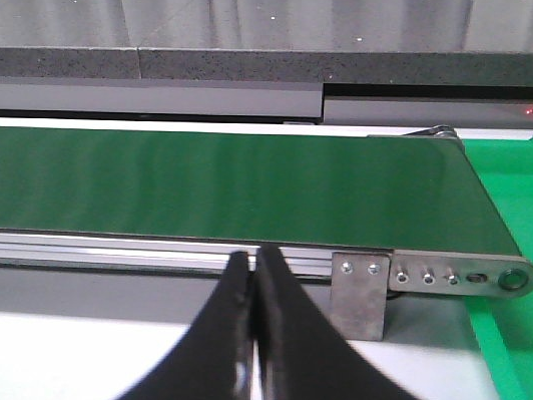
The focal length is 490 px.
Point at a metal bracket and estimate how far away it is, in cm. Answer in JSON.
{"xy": [359, 289], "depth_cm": 29.2}
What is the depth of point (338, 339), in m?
0.077
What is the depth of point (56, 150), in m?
0.406
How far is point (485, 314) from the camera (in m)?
0.285
